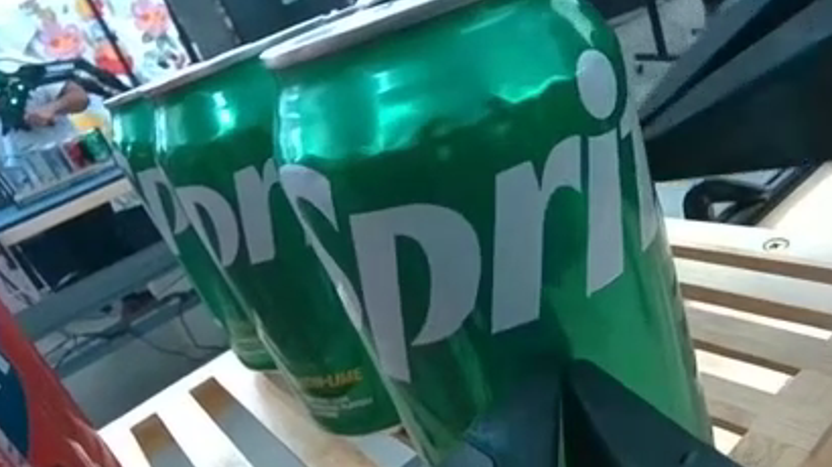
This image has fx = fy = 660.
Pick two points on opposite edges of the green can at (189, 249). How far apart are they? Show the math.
Real span ≈ 11.1 cm
Endpoints: (117, 95), (242, 362)
Apparent span = √((242 − 117)² + (362 − 95)²) = 295 px
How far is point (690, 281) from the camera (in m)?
0.237
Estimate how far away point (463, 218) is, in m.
0.099
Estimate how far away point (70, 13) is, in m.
3.092
